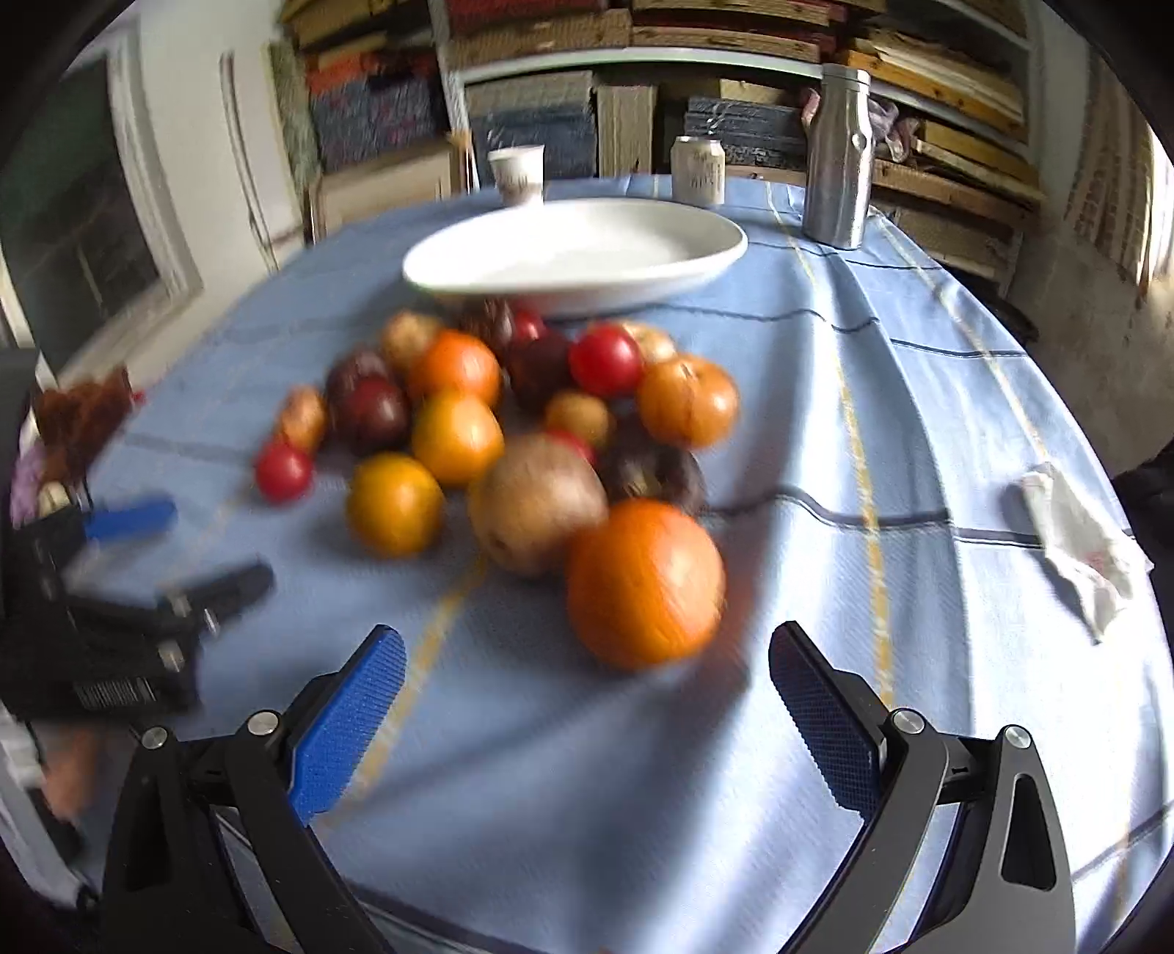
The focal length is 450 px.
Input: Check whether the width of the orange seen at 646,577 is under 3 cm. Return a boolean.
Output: False
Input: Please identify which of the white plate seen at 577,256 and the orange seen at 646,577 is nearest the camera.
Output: The orange
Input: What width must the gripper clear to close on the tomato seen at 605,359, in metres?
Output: 0.029 m
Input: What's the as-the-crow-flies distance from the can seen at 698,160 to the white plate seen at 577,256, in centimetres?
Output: 23.9 cm
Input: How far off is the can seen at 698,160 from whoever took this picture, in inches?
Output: 15.7 in
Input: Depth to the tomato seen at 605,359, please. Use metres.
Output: 0.174 m
